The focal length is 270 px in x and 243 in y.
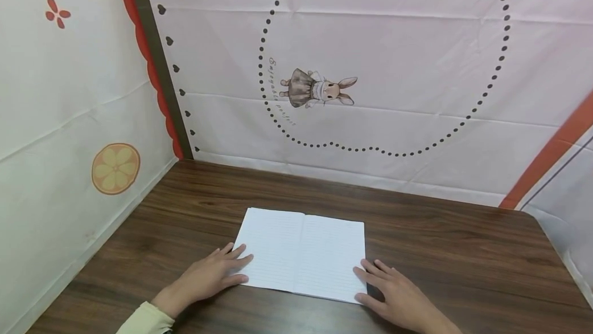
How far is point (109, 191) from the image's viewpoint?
1.893 feet

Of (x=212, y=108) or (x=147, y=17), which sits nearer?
(x=147, y=17)

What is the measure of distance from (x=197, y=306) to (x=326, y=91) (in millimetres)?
560

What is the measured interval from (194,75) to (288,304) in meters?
0.59

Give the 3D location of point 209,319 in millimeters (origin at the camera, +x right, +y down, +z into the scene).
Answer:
(-156, 301, 459)

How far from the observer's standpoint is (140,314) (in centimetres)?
38.4

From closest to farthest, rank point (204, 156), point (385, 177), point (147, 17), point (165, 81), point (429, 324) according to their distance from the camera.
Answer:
point (429, 324) < point (147, 17) < point (165, 81) < point (385, 177) < point (204, 156)

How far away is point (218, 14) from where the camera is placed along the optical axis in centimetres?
54.6

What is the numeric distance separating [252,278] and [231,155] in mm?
405

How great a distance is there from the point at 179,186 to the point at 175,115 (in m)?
0.21

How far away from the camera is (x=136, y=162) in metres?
0.63

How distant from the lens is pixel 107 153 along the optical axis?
55.4cm

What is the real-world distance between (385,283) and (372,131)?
38.2 cm

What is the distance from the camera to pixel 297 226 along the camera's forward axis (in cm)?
62.2

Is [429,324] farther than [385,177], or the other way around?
[385,177]

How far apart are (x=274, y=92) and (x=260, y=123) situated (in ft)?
0.33

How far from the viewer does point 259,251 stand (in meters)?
0.57

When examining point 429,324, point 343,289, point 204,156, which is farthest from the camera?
point 204,156

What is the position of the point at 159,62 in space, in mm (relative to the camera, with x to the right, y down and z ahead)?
(-318, -270, 627)

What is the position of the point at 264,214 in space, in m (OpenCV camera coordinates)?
(-0.080, 0.128, 0.649)

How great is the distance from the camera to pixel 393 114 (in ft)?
2.10

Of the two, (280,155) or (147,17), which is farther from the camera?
(280,155)

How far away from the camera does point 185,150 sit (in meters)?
0.80
